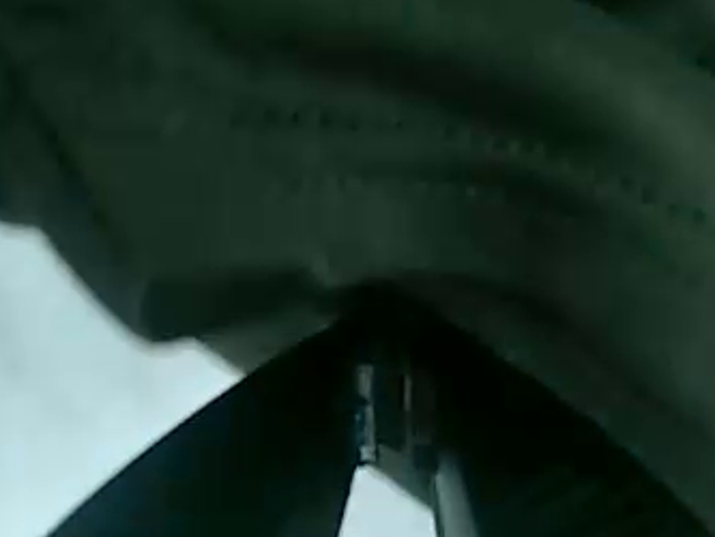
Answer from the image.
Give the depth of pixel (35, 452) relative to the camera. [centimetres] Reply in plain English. Along the camera's viewing axis, pixel (35, 452) is 15.2 cm out.
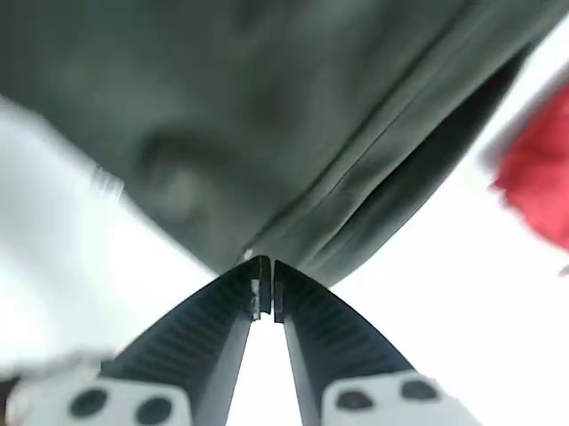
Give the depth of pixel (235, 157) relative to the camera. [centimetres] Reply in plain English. Along the camera's viewing axis, pixel (235, 157) is 17.5 cm out.
